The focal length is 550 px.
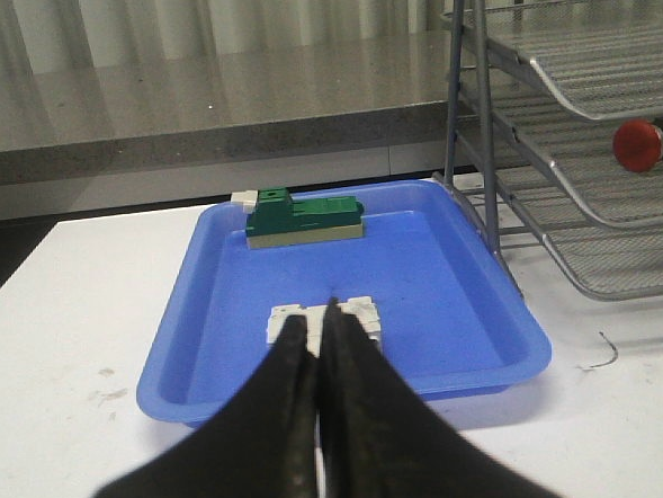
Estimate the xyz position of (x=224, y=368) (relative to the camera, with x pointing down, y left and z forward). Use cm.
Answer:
(8.5, 7.6, 39.5)

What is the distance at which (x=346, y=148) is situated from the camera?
661 mm

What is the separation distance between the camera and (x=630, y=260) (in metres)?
0.463

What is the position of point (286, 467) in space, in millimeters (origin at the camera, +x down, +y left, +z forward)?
(26, 5, 67)

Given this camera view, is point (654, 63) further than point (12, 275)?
No

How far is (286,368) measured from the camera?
0.096 meters

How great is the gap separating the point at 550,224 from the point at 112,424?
0.403m

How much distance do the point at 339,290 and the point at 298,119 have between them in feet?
0.833

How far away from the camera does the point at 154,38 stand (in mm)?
1139

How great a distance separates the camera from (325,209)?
21.61 inches

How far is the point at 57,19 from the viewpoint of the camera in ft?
3.685

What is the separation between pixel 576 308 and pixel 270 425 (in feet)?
1.308

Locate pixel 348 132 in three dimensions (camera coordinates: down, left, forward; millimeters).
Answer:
(-138, -20, 651)

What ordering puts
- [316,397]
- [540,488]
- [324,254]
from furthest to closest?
[324,254]
[316,397]
[540,488]

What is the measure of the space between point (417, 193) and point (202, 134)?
259 millimetres

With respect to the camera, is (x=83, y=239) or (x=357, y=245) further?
(x=83, y=239)

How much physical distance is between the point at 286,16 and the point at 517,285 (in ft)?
2.932

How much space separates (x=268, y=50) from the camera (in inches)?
45.16

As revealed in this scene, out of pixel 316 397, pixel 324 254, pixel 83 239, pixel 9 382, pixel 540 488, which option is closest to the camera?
pixel 540 488

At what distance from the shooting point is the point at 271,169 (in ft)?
2.195

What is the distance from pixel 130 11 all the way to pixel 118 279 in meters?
0.800

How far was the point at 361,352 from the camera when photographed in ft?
0.330

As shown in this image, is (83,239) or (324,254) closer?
(324,254)
